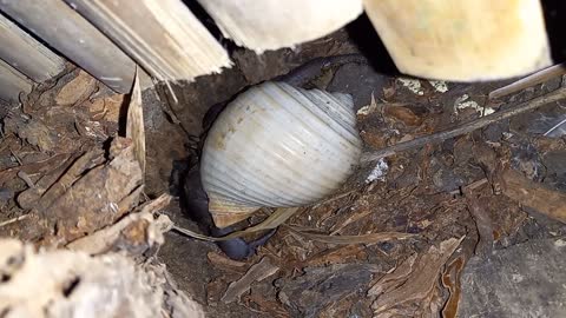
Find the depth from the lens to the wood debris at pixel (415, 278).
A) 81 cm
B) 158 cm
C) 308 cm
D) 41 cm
D
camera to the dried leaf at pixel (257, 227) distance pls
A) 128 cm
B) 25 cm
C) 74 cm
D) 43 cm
D
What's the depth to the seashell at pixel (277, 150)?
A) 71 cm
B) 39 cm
B
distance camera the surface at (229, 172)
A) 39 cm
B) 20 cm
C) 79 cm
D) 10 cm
A
